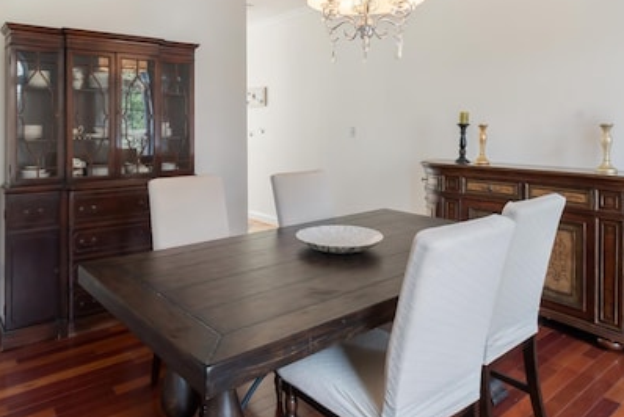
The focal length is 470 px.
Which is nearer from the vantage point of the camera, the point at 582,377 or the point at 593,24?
the point at 582,377

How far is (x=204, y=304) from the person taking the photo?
4.89ft

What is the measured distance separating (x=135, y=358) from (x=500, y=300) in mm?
1936

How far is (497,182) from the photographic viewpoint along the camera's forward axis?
3296mm

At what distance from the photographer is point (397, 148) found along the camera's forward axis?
4549mm

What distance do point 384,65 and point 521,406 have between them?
318 cm

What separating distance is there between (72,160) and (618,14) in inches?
143

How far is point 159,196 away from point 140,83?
47.3 inches

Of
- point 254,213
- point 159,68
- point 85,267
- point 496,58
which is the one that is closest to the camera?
point 85,267

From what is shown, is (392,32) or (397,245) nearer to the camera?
(397,245)

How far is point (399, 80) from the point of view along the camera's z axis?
445 cm

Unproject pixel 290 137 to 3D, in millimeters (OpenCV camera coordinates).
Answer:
(-275, -892, 5756)

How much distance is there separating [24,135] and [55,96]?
0.31m

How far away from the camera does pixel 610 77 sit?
3231 millimetres

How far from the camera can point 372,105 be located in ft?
15.5

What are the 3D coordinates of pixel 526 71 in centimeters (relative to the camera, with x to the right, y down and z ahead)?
(159, -104, 361)

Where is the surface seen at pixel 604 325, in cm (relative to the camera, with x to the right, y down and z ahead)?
(169, 66, 302)

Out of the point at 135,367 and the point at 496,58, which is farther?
the point at 496,58

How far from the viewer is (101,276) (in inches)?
67.0

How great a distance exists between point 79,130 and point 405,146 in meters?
2.85

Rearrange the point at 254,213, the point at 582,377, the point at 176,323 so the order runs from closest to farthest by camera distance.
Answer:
1. the point at 176,323
2. the point at 582,377
3. the point at 254,213

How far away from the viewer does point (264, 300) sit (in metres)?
1.55

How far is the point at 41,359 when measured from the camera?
2593 mm
